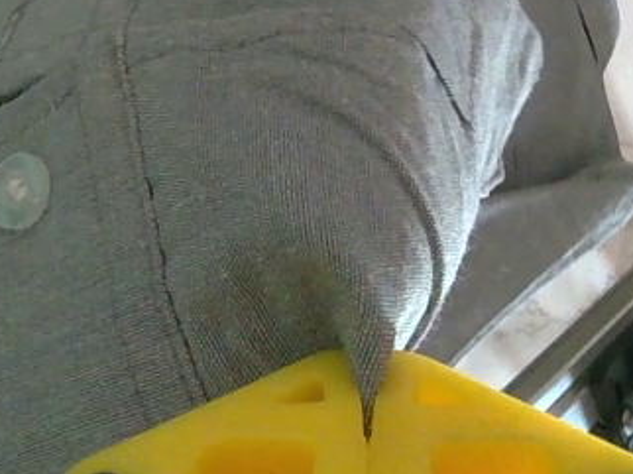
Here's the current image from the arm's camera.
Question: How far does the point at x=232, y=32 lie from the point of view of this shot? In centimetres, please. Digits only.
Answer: 11.5

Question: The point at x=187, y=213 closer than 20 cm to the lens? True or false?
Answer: true

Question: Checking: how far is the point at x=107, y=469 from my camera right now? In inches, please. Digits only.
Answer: 2.7

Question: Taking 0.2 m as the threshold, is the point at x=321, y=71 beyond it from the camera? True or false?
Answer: false

